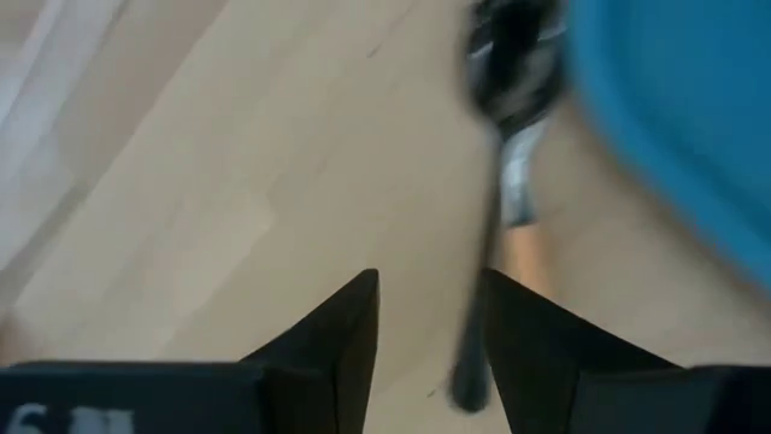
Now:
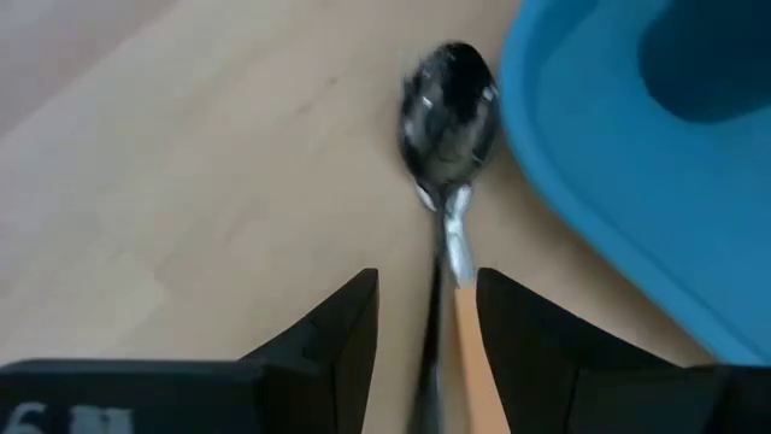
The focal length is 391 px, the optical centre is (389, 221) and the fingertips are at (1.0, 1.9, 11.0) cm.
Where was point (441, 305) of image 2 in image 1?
[494, 247]
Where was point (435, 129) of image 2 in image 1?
[499, 65]
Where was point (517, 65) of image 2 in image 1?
out of view
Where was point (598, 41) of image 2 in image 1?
out of view
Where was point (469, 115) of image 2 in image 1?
[529, 54]
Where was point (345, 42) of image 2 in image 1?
out of view
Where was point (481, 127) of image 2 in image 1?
[543, 65]
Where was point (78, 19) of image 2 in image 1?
out of view
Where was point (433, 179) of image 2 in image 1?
[494, 117]
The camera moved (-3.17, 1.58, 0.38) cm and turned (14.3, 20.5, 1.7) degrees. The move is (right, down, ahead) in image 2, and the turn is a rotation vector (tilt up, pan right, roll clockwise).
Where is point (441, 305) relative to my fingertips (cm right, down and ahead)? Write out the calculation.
Match in image 1: (494, 247)
Lens distortion: small
Without the rotation = (494, 247) rotated by (-14.3, -20.5, -1.7) degrees = (355, 346)
Disparity in x = 355 - 441 = -86 px
Pixels from centre = 355 - 389 = -34 px
Depth = (focal length · move right - pixels from centre · move ahead) / disparity = (391 · (-3.17) - (-34) · 0.38) / (-86) = (-1239.47 - (-12.92)) / (-86) = -1226.55 / (-86) = 14.3 cm
Right of the camera = (x - centre x) · depth / focal length = (441 - 389) · 14.3 / 391 = 1.9 cm
Down from the camera = (y - centre y) · depth / focal length = (305 - 221) · 14.3 / 391 = 3.1 cm
Offset = (right, down, depth) - fingertips = (1.9, 3.1, 14.3) - (1.0, 1.9, 11.0) = (0.9, 1.2, 3.3) cm
Would closing now pinch that exact spot? no
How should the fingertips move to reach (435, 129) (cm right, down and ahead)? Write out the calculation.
Match in image 1: (499, 65)
Lens distortion: small
Without the rotation = (499, 65) rotated by (-14.3, -20.5, -1.7) degrees = (350, 173)
Disparity in x = 350 - 435 = -85 px
Pixels from centre = 350 - 389 = -39 px
Depth = (focal length · move right - pixels from centre · move ahead) / disparity = (391 · (-3.17) - (-39) · 0.38) / (-85) = (-1239.47 - (-14.82)) / (-85) = -1224.65 / (-85) = 14.4 cm
Right of the camera = (x - centre x) · depth / focal length = (435 - 389) · 14.4 / 391 = 1.7 cm
Down from the camera = (y - centre y) · depth / focal length = (129 - 221) · 14.4 / 391 = -3.4 cm
Offset = (right, down, depth) - fingertips = (1.7, -3.4, 14.4) - (1.0, 1.9, 11.0) = (0.7, -5.3, 3.4) cm
Would closing now pinch that exact spot? no
